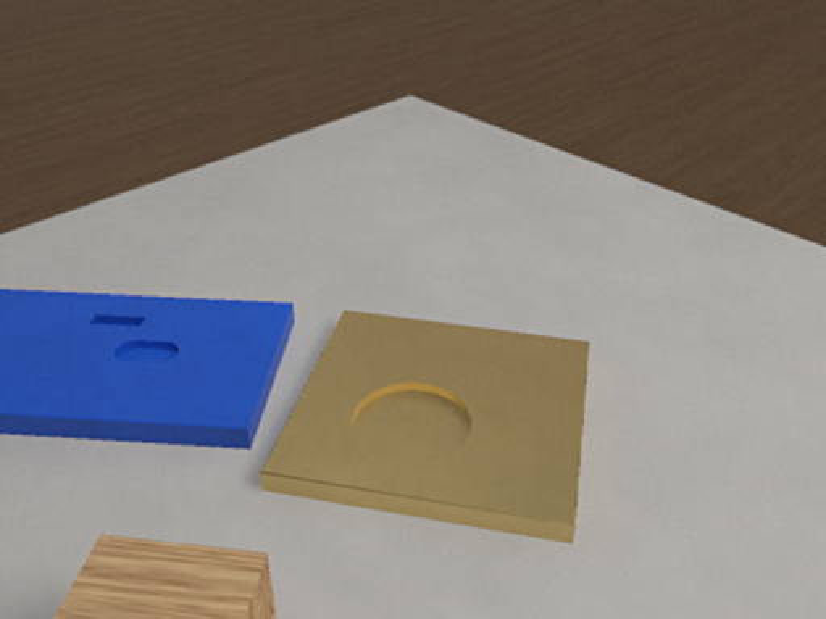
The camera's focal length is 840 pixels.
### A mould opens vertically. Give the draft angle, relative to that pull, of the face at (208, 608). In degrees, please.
90 deg

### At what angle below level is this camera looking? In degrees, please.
34 deg

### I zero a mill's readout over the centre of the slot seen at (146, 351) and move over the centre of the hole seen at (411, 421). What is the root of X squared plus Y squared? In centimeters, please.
12.0 centimeters

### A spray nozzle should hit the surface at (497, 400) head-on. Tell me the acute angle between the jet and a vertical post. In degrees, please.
0 deg

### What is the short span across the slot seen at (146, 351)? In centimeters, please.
1.5 centimeters

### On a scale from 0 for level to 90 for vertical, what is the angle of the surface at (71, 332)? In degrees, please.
0 deg

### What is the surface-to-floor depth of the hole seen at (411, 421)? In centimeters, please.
0.4 centimeters

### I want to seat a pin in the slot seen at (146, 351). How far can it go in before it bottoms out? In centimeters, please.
0.4 centimeters

